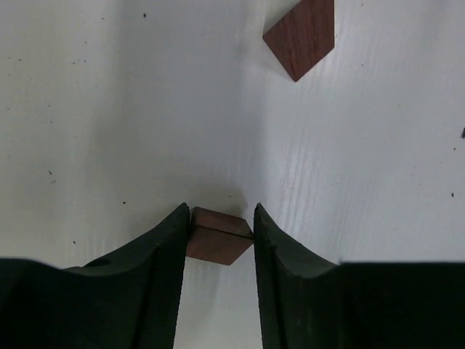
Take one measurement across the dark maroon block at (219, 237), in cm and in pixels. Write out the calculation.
Real size ~ 2.7 cm
Endpoints: (214, 263), (225, 214)
Size in the image = sqrt((225 - 214)**2 + (263 - 214)**2) = 50 px
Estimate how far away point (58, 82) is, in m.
0.129
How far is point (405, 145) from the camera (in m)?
0.173
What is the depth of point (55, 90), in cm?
12.9
